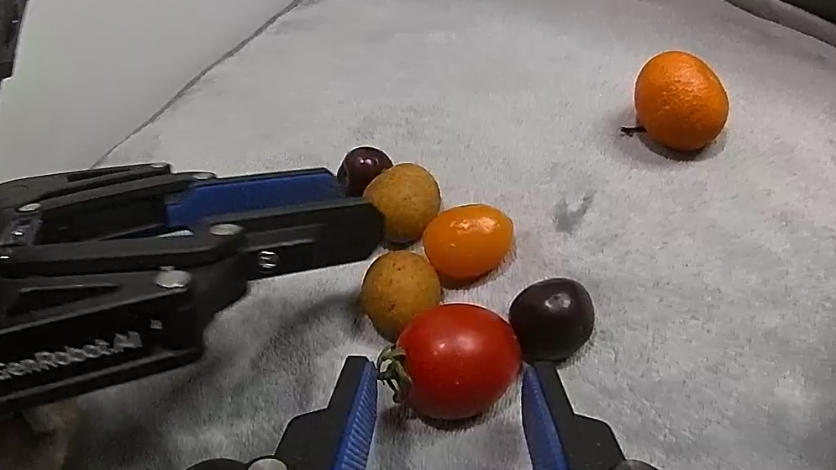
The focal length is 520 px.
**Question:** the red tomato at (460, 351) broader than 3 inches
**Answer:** nope

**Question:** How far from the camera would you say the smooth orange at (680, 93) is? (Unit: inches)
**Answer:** 6.4

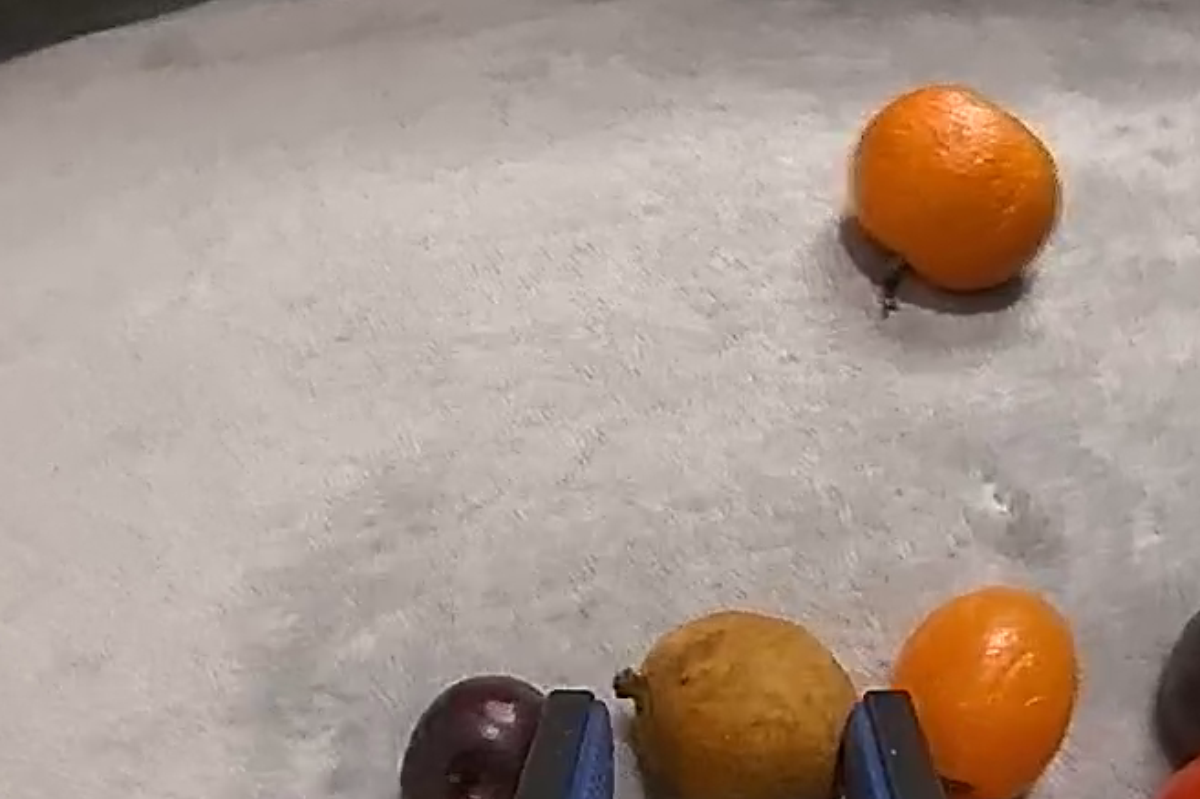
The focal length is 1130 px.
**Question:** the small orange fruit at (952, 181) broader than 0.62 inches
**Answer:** yep

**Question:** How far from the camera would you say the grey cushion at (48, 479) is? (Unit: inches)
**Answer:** 6.0

